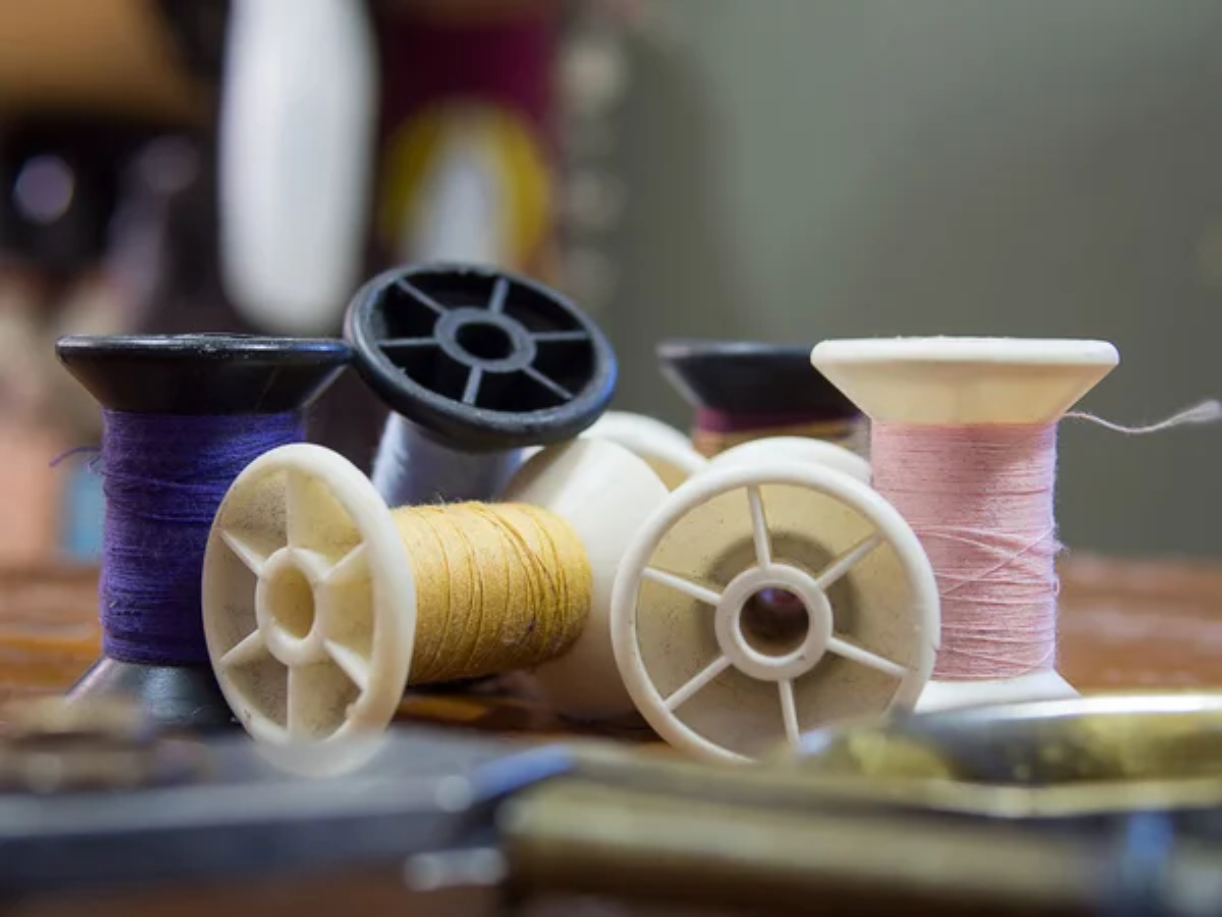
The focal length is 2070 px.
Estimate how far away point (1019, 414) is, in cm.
20.9
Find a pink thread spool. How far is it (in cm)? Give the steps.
Pixel: (970, 449)
Opposite edges: (950, 339), (1003, 702)
Span in the image = √((1003 - 950)² + (702 - 339)²) = 367 px
Real span ≈ 3.7 cm
Distance = focal length × real span / span in the image = 2070 × 3.7 / 367 = 20.9 cm
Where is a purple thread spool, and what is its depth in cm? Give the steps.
Pixel: (182, 490)
Opposite edges: (137, 697), (214, 335)
Span in the image = √((214 - 137)² + (697 - 335)²) = 370 px
Real span ≈ 3.8 cm
Distance = focal length × real span / span in the image = 2070 × 3.8 / 370 = 21.3 cm
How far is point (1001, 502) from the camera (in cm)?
21.1
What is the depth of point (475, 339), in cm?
23.5
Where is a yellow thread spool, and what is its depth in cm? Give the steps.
Pixel: (414, 587)
Opposite edges: (206, 620), (626, 551)
Span in the image = √((626 - 206)² + (620 - 551)²) = 426 px
Real span ≈ 4.3 cm
Distance = focal length × real span / span in the image = 2070 × 4.3 / 426 = 20.9 cm
